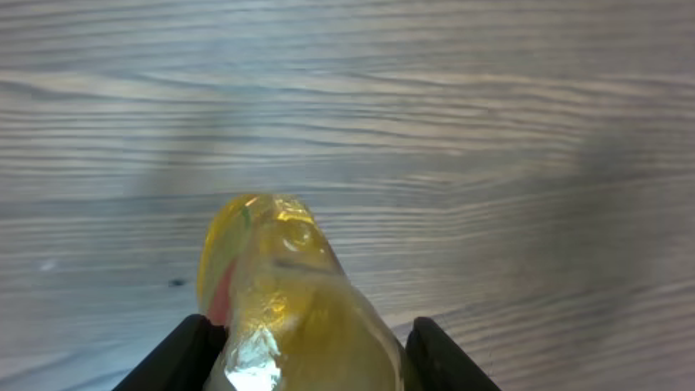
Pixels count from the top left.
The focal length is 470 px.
Input: What's the 3D distance point (277, 333) to point (237, 26)?
Output: approx. 23.1 cm
Input: For the log: distance between point (363, 79) and point (581, 350)?
Output: approx. 27.6 cm
Input: Which is further into the scene, point (363, 79) or point (585, 314)?
Output: point (585, 314)
Input: Depth estimate for point (313, 196), please.
Output: approx. 29.9 cm
Input: How big is the depth gap between point (124, 110) and point (277, 333)?
Output: approx. 17.4 cm
Input: Of the two, point (581, 350) and point (237, 26), which is closest to the camera?
Output: point (237, 26)
